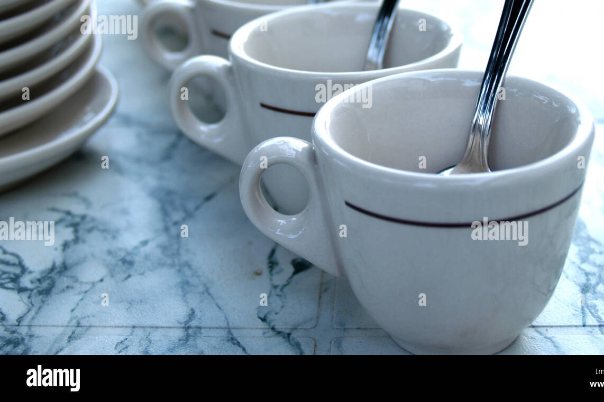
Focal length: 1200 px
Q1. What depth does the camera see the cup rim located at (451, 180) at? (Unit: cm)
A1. 25.6 cm.

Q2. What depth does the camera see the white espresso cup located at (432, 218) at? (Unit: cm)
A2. 26.1 cm.

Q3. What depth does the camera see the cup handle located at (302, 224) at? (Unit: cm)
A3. 29.7 cm.

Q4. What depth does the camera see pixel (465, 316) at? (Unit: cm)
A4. 27.3 cm.

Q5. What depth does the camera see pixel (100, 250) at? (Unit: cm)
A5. 33.9 cm.

